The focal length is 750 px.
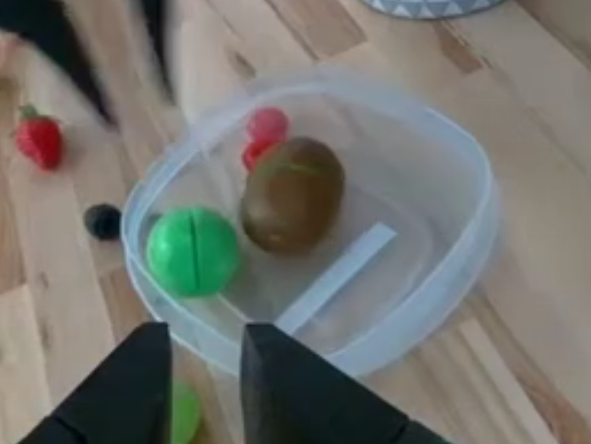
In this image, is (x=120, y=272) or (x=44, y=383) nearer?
(x=44, y=383)

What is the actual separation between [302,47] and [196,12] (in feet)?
0.32

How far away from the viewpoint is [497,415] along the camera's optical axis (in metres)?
0.35

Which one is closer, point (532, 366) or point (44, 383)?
point (532, 366)

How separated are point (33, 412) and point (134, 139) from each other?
19.7 centimetres

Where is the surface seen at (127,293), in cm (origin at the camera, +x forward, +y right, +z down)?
(42.4, -9.8, 4.2)

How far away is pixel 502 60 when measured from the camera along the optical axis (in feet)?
1.56

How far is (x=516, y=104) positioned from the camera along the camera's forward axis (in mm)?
455

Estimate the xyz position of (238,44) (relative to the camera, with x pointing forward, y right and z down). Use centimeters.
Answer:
(53.2, -4.2, -12.6)

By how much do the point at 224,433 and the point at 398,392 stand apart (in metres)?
0.09

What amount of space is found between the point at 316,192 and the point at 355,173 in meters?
0.06

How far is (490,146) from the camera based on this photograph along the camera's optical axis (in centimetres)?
44.2

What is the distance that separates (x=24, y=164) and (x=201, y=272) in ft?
0.67

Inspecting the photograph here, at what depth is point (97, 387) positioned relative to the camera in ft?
0.26

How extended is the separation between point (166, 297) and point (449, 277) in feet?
0.48

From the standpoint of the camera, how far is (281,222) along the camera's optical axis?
1.282ft

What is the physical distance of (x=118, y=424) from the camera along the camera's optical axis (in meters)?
0.07

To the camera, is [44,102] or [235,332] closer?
[235,332]

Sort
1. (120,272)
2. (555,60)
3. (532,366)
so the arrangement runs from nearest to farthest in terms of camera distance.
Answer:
(532,366)
(120,272)
(555,60)

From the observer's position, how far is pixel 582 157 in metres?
0.43

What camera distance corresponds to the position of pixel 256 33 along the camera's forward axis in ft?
1.75

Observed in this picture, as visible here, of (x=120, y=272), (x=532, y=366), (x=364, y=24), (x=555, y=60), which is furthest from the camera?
(x=364, y=24)

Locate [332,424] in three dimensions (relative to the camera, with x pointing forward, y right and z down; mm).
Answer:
(76, 3, 20)
